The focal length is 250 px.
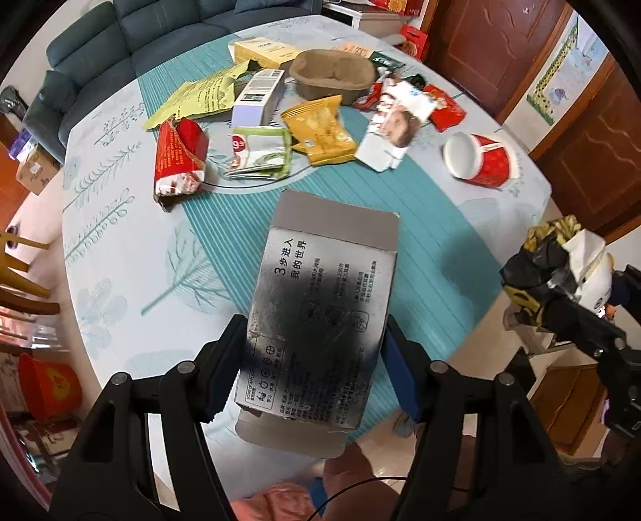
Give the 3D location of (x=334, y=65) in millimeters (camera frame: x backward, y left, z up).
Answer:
(-305, -29, 295)

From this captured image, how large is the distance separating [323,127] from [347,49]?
8.69 inches

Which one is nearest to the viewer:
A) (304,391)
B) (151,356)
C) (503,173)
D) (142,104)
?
(304,391)

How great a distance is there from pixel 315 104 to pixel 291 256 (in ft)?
0.759

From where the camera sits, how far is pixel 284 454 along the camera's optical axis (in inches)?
6.56

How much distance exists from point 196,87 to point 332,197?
272 mm

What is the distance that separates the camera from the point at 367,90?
292mm

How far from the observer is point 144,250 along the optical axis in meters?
0.226

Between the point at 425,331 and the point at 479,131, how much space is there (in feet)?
1.165

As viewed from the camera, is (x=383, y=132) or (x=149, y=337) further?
(x=383, y=132)

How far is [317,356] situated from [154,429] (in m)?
0.212

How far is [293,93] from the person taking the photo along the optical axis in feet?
1.003

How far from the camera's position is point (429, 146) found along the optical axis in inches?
11.63

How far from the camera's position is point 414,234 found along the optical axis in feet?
0.809

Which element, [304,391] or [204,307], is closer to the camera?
[304,391]

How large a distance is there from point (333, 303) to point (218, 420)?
0.567ft

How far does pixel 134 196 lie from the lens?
0.822 feet

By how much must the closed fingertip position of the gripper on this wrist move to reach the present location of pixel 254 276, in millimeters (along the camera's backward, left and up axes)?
(-96, 57, 14)

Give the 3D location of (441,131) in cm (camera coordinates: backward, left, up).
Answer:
(-30.6, -18.9, 18.5)

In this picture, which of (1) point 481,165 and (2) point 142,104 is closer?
(1) point 481,165

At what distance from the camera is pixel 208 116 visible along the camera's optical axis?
0.977ft

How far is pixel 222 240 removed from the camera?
238 millimetres

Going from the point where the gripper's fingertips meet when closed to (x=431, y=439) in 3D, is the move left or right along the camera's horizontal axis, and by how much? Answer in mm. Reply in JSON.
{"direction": "right", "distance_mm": 31}

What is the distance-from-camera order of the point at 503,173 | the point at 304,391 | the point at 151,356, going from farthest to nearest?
the point at 503,173
the point at 151,356
the point at 304,391

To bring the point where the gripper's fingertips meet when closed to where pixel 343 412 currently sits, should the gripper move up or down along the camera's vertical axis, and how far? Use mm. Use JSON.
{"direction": "down", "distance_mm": 42}

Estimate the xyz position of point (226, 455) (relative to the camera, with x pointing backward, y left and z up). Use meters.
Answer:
(-0.161, 0.084, -0.188)

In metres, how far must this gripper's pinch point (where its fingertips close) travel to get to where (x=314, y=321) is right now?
0.019
